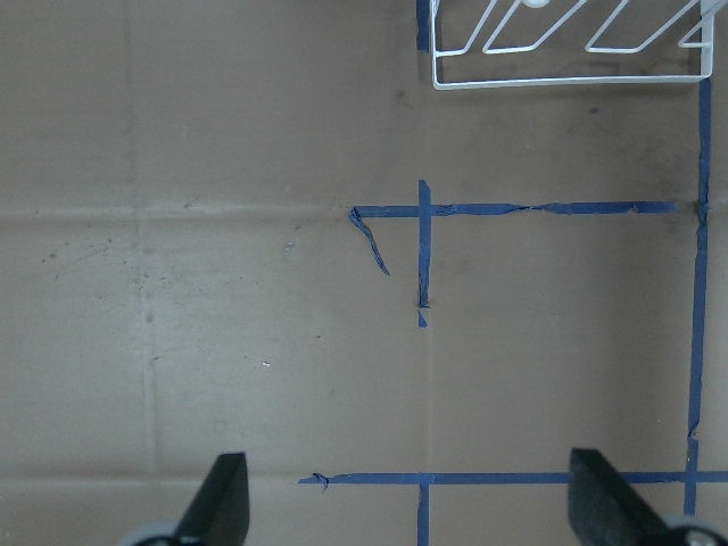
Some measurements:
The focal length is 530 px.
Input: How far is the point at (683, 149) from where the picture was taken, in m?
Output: It's 0.449m away.
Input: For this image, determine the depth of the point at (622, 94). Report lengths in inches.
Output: I'd estimate 17.6in.
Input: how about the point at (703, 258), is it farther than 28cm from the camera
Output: yes
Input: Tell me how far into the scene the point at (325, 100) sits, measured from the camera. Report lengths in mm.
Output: 453mm, roughly.
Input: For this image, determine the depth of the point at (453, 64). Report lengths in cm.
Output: Around 44.7cm.
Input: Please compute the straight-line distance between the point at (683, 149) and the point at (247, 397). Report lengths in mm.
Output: Roughly 435mm in a straight line.
